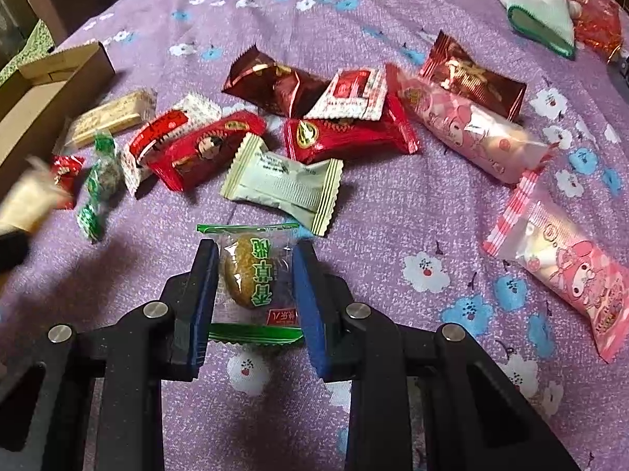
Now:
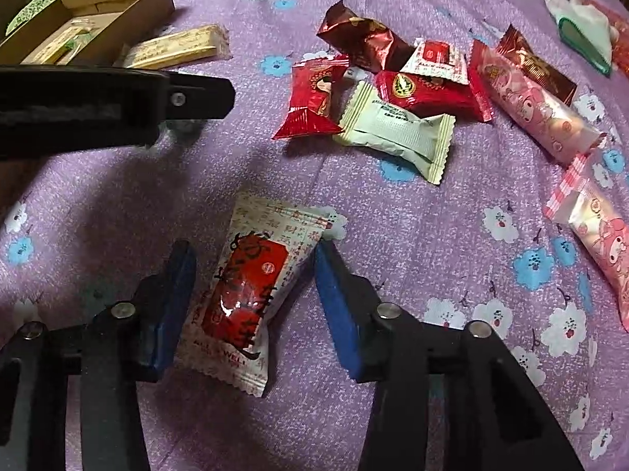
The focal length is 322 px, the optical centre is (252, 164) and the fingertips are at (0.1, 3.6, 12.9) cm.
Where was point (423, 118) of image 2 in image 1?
[305, 167]
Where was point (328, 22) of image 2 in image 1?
[232, 77]
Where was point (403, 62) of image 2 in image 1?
[312, 104]
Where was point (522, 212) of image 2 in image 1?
[454, 254]
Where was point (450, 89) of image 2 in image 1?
[362, 128]
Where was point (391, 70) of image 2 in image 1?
[296, 117]
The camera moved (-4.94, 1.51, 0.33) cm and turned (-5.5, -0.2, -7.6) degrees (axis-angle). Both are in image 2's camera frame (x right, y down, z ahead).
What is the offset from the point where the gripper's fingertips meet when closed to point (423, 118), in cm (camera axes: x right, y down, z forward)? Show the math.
Same point in image 1: (305, 167)
Lens distortion: too large to triangulate
Depth ≈ 13.9 cm
Right of the camera ≈ 8.3 cm
Down from the camera ≈ -2.2 cm
From the fingertips = (right, down, depth) − fingertips = (8.3, -2.2, 13.9) − (0.1, 3.6, 12.9) = (8.2, -5.8, 1.0) cm
Between the fingers? no
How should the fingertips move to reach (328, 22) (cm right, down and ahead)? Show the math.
Same point in image 1: (232, 77)
Lens distortion: too large to triangulate
Depth ≈ 17.8 cm
Right of the camera ≈ 4.6 cm
Down from the camera ≈ -8.7 cm
From the fingertips = (right, down, depth) − fingertips = (4.6, -8.7, 17.8) − (0.1, 3.6, 12.9) = (4.5, -12.3, 4.9) cm
Between the fingers? no
